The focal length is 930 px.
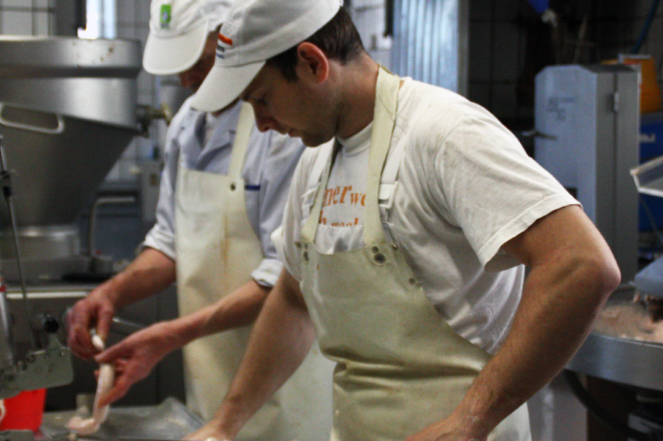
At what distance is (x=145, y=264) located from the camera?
7.51 feet

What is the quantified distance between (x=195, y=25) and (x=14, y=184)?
31.1 inches

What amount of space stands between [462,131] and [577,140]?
85.1 inches

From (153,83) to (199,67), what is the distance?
6.89 m

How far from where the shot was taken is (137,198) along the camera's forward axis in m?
7.74

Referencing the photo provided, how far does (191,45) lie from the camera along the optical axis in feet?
6.65

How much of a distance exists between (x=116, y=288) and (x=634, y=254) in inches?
77.1

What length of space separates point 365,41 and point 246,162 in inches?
153

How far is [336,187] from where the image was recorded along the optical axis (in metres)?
1.51

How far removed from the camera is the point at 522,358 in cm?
118

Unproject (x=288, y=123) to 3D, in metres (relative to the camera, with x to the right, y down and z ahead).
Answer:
(-0.07, -0.15, 1.44)

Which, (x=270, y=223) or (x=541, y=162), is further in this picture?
(x=541, y=162)

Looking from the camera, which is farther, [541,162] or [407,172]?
[541,162]

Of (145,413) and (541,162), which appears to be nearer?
(145,413)

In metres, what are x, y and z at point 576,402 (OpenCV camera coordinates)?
(0.73, 0.55, 2.77)

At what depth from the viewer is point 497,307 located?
1369mm

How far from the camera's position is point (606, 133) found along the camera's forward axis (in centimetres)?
322

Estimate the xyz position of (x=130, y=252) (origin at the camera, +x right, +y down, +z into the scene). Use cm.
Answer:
(-165, 26, 764)

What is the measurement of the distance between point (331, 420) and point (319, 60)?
3.11 feet

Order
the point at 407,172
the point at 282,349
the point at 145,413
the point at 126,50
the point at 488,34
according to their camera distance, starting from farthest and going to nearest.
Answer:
the point at 488,34 > the point at 126,50 > the point at 145,413 > the point at 282,349 > the point at 407,172

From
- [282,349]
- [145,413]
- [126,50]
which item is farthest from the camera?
[126,50]

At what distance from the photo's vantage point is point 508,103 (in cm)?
458

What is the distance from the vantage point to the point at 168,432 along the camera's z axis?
1.92m
